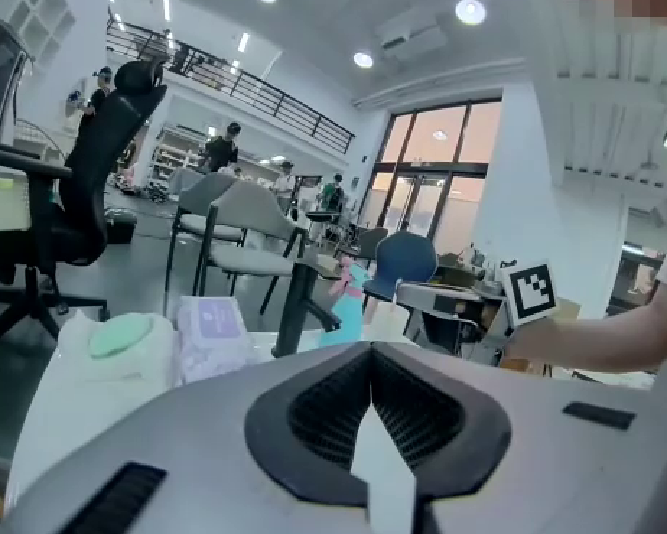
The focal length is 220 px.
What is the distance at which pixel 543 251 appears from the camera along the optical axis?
234.5cm

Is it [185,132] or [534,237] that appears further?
[185,132]

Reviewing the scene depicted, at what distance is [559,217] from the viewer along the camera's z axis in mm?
2135

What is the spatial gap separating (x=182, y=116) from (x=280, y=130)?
9.040 ft

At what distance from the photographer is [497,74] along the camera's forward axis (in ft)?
8.561

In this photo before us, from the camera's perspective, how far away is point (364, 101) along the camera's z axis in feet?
17.935

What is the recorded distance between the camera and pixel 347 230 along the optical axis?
9.663 ft

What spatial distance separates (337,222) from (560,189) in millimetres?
3443

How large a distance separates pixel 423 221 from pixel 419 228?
19.2 cm

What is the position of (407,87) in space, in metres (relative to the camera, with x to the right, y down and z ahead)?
(1.777, -4.554, 4.204)

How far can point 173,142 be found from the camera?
4.827m

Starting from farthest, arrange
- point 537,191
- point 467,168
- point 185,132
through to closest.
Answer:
point 185,132, point 467,168, point 537,191

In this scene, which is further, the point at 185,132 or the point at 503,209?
the point at 185,132

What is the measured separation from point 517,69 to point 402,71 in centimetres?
308.5

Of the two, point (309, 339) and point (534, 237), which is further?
point (534, 237)

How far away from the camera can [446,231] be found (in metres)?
4.039

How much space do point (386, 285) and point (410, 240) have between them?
1.241 feet

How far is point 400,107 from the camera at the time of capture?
4919 millimetres

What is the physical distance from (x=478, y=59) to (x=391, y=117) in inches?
117.77

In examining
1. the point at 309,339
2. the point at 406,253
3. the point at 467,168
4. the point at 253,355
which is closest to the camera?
the point at 253,355

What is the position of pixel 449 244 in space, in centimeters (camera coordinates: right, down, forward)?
(232.3, -41.4, 396.9)

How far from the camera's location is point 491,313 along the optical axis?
21.4cm

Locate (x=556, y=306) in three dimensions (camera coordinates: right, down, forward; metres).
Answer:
(0.246, 0.054, 0.172)
